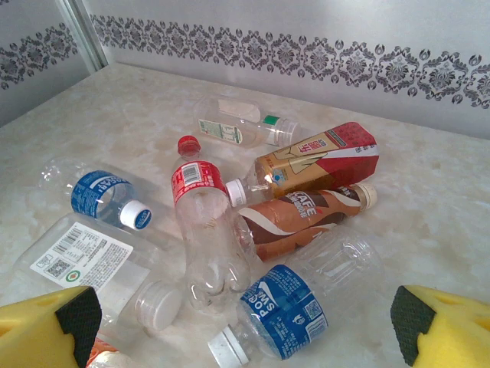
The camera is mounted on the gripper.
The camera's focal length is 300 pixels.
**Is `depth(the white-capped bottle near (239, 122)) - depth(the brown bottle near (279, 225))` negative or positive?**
positive

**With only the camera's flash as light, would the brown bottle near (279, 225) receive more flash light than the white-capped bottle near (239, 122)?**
yes

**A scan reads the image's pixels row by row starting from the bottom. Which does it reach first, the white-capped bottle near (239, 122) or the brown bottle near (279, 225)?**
the brown bottle

